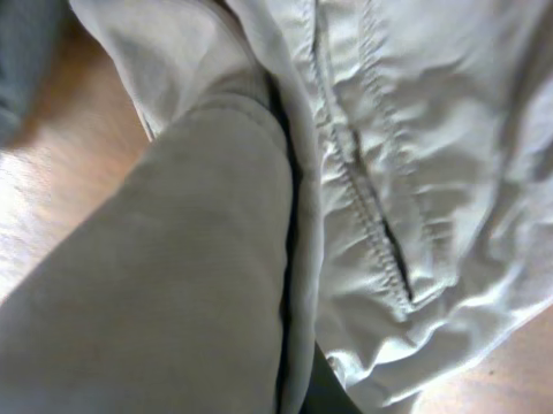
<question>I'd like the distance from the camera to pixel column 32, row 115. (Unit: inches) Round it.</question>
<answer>7 in.</answer>
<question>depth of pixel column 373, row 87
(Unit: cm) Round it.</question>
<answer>19 cm.</answer>
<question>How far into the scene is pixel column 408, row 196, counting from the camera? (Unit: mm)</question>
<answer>218 mm.</answer>
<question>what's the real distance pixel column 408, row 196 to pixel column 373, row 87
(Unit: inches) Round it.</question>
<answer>3 in.</answer>
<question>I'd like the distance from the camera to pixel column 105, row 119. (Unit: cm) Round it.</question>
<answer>19 cm.</answer>
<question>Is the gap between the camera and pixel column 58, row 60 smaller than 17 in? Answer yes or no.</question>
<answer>Yes.</answer>
